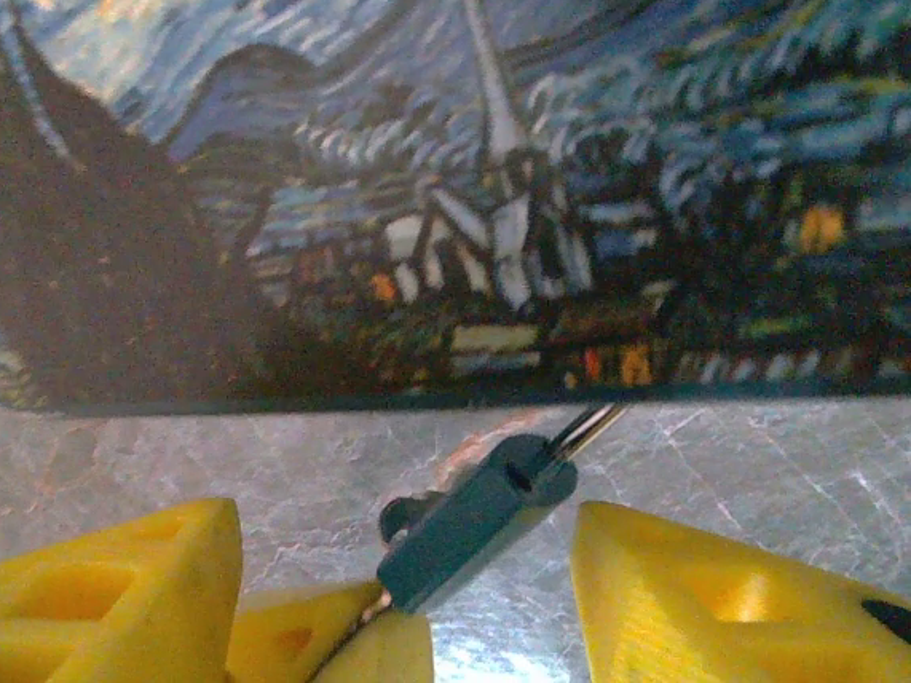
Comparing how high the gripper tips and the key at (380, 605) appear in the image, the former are higher.
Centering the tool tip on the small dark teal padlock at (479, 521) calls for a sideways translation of 0.9 cm right.
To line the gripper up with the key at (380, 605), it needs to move 0.4 cm left.
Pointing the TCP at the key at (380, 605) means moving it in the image down.
